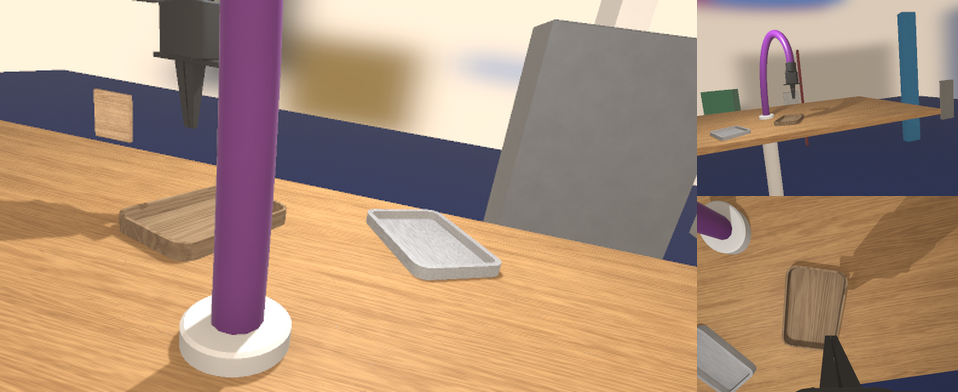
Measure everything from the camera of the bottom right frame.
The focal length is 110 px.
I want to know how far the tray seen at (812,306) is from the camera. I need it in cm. Depth: 26 cm.
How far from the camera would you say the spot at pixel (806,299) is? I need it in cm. Its depth is about 26 cm.
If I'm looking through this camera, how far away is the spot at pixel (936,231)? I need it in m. Roughly 0.24 m from the viewpoint.
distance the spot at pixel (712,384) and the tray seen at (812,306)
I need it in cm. That's roughly 34 cm.
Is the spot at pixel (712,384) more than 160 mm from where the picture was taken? Yes.
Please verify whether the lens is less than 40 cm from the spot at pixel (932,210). Yes.
